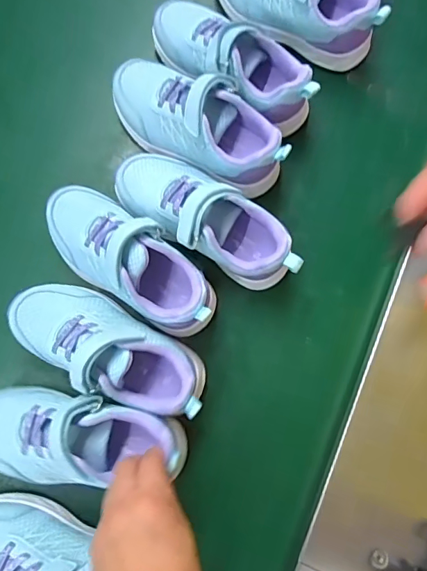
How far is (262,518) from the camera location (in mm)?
423

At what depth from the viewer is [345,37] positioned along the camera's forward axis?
45.0cm

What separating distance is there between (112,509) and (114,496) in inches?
0.41

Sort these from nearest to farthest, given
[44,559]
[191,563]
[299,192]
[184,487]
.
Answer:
[191,563], [44,559], [184,487], [299,192]

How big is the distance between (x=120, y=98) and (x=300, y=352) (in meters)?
0.314

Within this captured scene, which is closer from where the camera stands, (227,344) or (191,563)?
(191,563)

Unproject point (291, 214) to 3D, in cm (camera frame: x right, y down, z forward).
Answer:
(8.1, -7.4, 46.3)

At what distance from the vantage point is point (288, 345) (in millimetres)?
450

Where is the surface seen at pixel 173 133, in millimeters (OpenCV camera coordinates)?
(-39, -149, 432)

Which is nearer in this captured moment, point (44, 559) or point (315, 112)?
point (44, 559)

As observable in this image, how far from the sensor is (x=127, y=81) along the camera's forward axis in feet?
1.453

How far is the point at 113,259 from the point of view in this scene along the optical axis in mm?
377

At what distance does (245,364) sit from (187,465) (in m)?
0.110

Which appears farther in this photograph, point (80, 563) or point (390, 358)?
point (390, 358)

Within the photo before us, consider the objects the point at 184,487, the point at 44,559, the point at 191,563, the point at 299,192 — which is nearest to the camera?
the point at 191,563

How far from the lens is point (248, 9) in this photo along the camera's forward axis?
47.2 cm

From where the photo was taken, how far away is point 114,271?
1.257 ft

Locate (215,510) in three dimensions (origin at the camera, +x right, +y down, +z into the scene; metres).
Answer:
(0.002, 0.209, 0.415)

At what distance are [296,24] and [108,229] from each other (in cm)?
29.1

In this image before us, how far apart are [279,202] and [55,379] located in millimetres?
289

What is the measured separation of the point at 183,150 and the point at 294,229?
13.9 cm

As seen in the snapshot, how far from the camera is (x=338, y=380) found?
45.4cm

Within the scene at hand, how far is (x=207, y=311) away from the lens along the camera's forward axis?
1.216 feet
